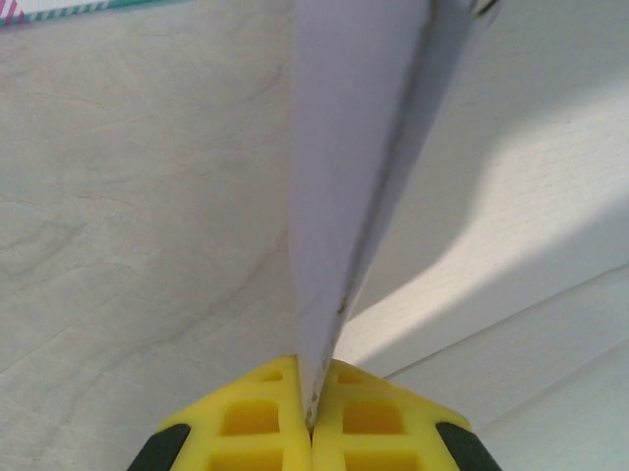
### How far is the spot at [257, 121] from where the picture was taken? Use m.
0.366 metres

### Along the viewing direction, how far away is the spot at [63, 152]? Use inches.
13.4 inches

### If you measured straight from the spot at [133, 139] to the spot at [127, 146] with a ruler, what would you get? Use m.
0.009 metres

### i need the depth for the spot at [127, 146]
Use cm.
34.6 centimetres

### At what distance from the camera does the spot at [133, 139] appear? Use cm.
34.9 centimetres

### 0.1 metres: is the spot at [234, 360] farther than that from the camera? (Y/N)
Y

